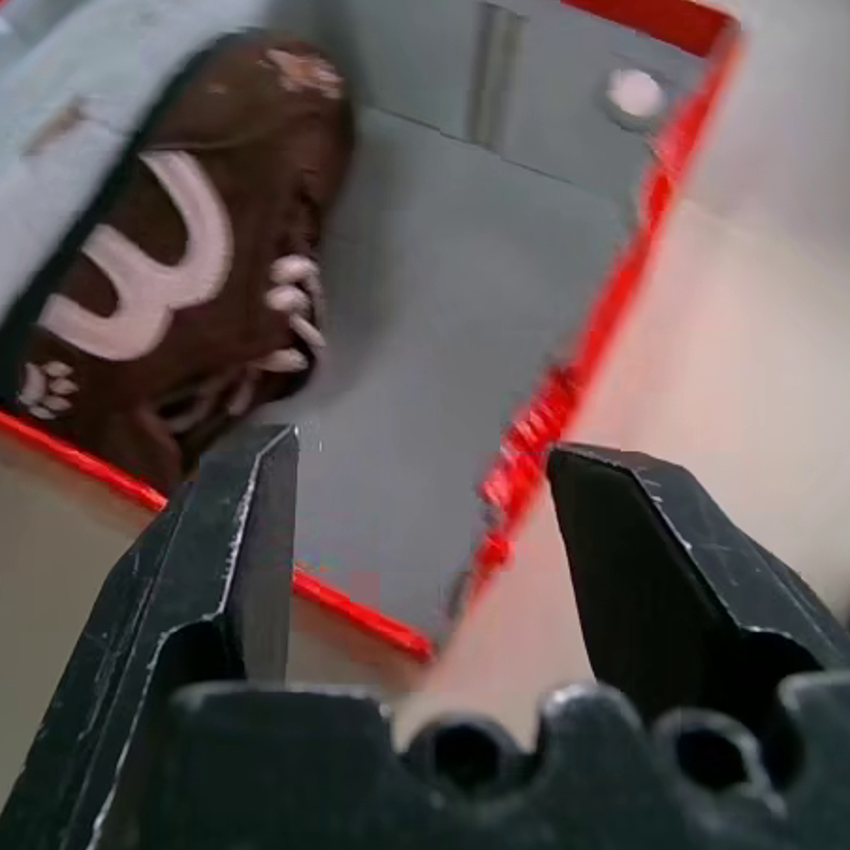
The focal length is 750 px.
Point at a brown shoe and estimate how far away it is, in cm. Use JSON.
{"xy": [168, 318], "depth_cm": 20.9}
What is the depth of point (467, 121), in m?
0.270
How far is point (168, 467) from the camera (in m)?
0.203
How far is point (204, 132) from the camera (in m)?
0.221
